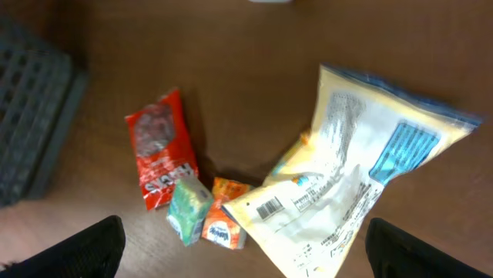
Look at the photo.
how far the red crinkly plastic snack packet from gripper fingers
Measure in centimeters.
30.6 centimetres

